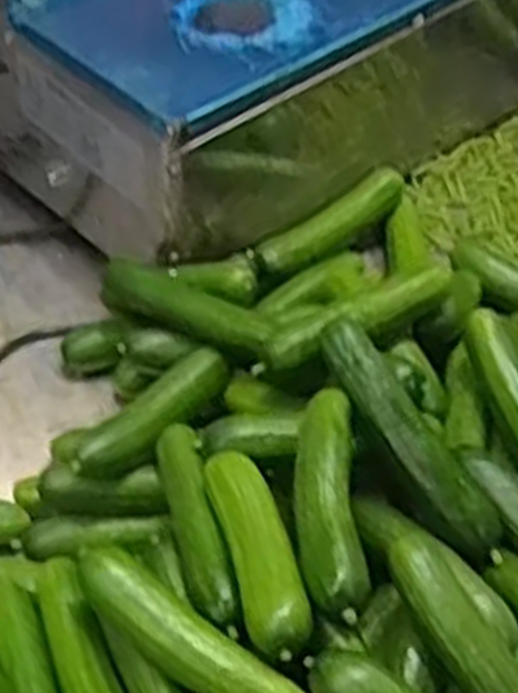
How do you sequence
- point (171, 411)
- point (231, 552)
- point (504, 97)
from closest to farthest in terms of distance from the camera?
1. point (231, 552)
2. point (171, 411)
3. point (504, 97)

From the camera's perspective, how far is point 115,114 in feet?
2.222

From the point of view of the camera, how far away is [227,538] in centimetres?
52.9

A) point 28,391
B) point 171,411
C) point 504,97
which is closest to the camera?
point 171,411

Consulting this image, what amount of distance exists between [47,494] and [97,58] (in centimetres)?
27.6

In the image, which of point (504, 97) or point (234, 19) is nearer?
point (234, 19)

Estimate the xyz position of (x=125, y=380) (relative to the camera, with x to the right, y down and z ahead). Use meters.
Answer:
(-0.087, 0.023, 0.692)

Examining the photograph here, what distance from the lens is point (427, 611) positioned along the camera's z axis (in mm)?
498

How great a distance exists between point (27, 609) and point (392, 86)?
0.595m

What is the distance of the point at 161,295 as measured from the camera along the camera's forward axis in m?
0.668

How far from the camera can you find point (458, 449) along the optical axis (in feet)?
1.947

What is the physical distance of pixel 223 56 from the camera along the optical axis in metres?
0.684

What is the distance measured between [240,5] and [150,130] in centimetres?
12.8

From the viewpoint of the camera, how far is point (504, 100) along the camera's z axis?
95.4 centimetres

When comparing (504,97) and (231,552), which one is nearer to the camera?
(231,552)

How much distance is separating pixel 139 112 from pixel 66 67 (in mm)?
74

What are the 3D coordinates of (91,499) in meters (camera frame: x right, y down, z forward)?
(-0.096, 0.087, 0.601)

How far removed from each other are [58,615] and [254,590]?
10.9cm

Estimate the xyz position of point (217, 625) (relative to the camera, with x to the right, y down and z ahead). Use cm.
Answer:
(-2.1, 13.7, 51.1)

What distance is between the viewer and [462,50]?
1.010 m

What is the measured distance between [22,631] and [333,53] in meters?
0.413

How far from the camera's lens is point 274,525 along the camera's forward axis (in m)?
0.522
